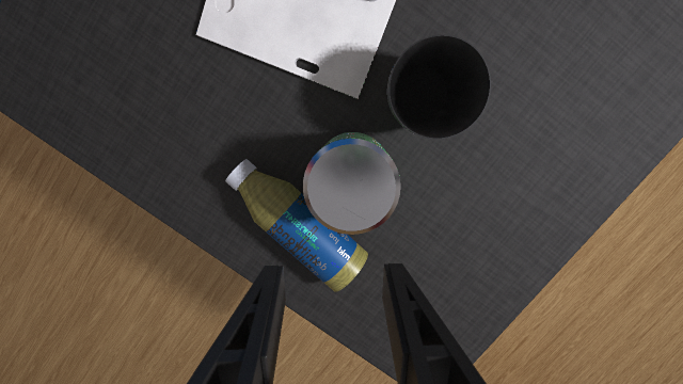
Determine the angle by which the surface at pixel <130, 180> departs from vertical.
90°.
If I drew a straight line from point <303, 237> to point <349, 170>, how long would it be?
10.2 cm.
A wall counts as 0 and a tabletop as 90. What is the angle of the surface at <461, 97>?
11°.
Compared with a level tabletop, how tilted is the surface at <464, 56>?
86°.
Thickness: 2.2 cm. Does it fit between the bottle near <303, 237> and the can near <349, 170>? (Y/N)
N.
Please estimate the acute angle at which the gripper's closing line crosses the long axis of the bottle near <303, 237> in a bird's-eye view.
43°.
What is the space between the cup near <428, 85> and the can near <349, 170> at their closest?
2.3 cm.
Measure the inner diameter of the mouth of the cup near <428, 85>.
7.5 cm.
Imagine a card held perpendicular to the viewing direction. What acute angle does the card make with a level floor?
12°.
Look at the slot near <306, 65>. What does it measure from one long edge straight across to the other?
0.9 cm.
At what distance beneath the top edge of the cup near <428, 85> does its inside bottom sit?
8.5 cm.
